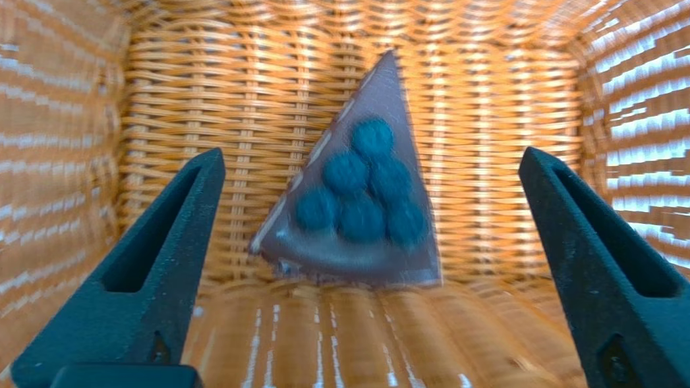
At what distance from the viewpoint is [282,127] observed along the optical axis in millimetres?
201

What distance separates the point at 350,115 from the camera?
18.9cm

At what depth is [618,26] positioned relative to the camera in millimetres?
197

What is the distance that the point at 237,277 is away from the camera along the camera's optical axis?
0.645 feet

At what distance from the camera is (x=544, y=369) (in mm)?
148

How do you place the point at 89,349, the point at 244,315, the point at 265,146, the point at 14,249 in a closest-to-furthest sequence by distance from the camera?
the point at 89,349 → the point at 14,249 → the point at 244,315 → the point at 265,146

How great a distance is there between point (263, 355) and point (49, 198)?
97 mm

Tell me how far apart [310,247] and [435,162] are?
0.076 m

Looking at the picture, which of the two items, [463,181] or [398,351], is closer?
[398,351]

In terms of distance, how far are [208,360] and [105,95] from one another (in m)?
0.120

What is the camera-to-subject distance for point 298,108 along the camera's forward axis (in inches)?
8.00

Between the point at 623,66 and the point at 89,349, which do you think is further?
the point at 623,66

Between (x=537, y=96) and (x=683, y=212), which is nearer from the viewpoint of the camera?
(x=683, y=212)

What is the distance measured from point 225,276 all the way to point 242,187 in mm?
42

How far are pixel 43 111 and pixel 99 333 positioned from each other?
12.4cm

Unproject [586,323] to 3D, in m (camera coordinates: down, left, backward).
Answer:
(0.027, -0.050, -0.090)

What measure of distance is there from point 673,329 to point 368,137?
0.420ft

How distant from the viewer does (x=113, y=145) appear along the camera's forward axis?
185 mm

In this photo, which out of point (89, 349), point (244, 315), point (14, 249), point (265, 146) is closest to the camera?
point (89, 349)

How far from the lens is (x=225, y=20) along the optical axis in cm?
19.9

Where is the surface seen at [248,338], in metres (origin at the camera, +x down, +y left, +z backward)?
(0.054, 0.037, -0.161)

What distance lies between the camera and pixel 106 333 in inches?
2.51

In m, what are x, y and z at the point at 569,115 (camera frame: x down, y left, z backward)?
(-0.040, -0.115, -0.220)
